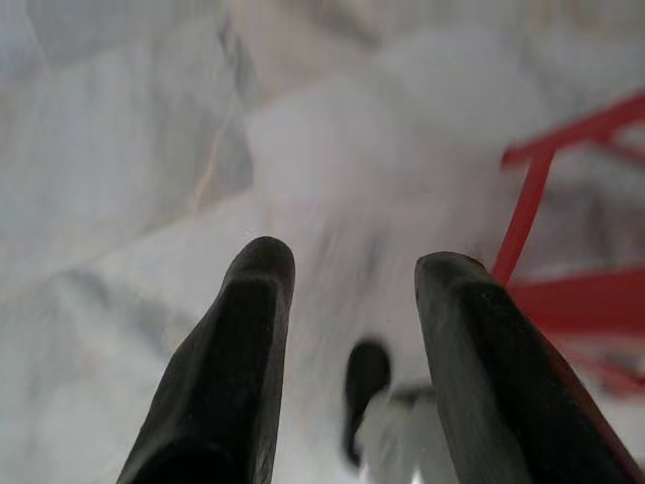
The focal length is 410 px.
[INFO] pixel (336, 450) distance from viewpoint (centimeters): 64.2
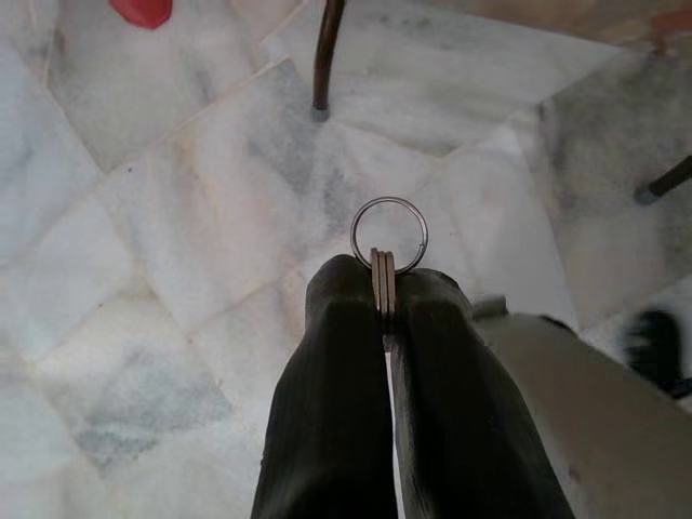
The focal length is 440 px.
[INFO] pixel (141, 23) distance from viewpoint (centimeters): 66.4
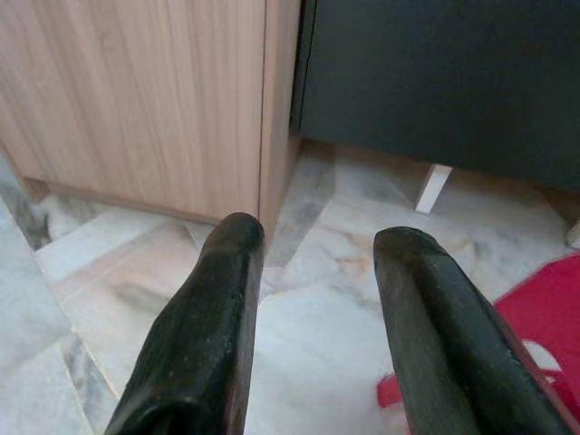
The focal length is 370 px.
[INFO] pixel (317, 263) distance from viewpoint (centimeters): 84.2
